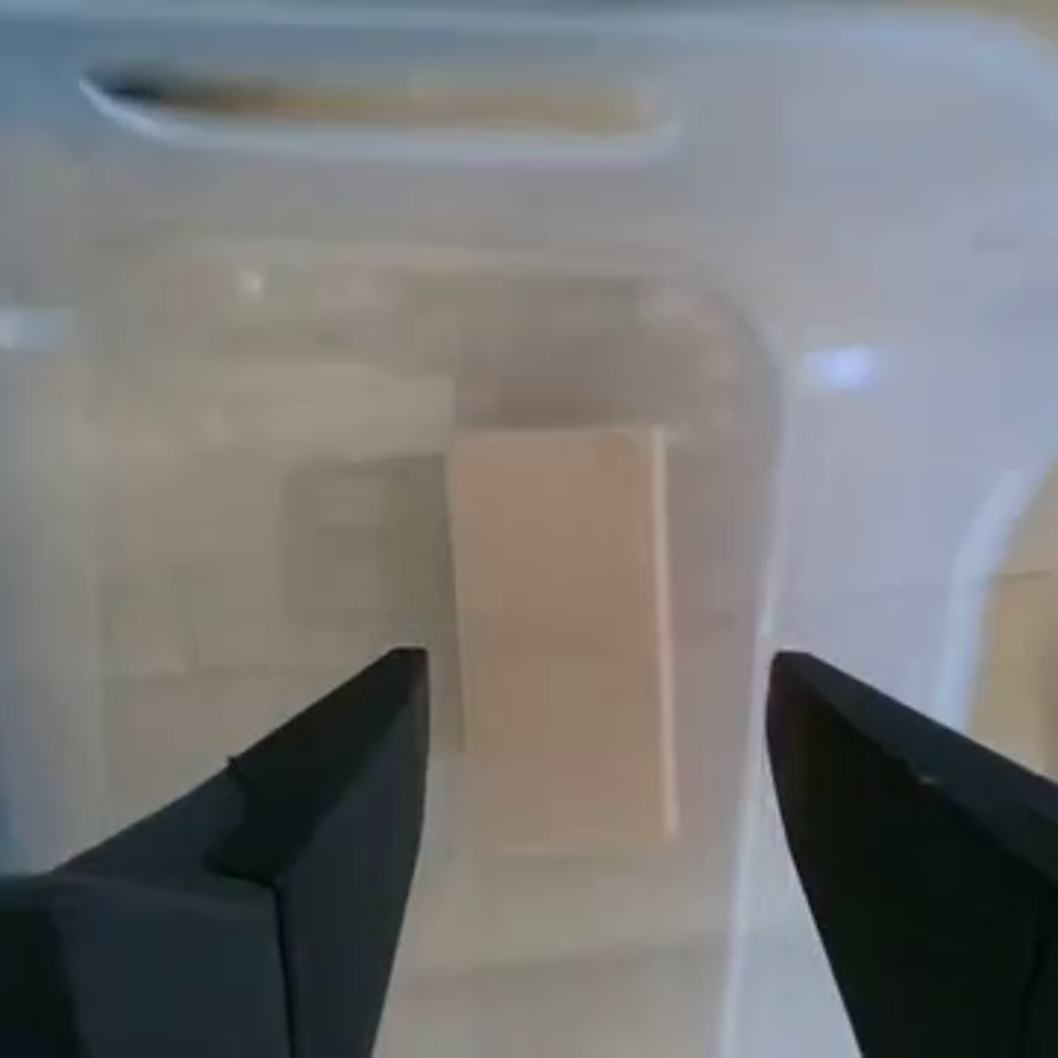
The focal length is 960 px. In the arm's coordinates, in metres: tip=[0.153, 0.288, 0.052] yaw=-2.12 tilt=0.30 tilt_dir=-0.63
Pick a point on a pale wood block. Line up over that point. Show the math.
Pale wood block: pixel (562, 636)
Spot straight below the gripper: (569, 645)
Gap right in the picture ≈ -0.001 m
Gap up in the picture ≈ 0.001 m
Picture right, in the arm's axes = (cos(yaw), sin(yaw)) = (cos(-2.12), sin(-2.12)) = (-0.522, -0.853)
Picture up, in the arm's axes = (-sin(yaw), cos(yaw)) = (0.853, -0.522)
Move = gap right × picture right + gap up × picture up = -0.001 × (-0.522, -0.853) + 0.001 × (0.853, -0.522) = (0.001, 0.000) m
Goal = tip + move = (0.153, 0.288) + (0.001, 0.000) = (0.154, 0.288) m
Length of the move = √(0.001² + 0.000²) = 0.001 m
Already lined up (within 0.02 m)? 0.001 < 0.02, so yes
